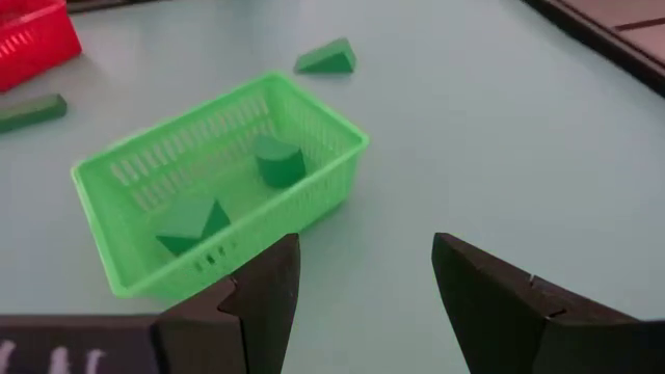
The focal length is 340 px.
The distance from the camera to the spot at (358, 315) is 19 centimetres.
The z-distance from the camera to the spot at (557, 78) is 31 centimetres.
For the spot at (118, 268) versus the spot at (381, 282), closer to the camera is the spot at (118, 268).
In camera coordinates, the spot at (549, 85) has a depth of 30 centimetres.
The spot at (630, 161) has a depth from the camera of 24 centimetres.
The spot at (26, 44) lies at roughly 36 centimetres from the camera.
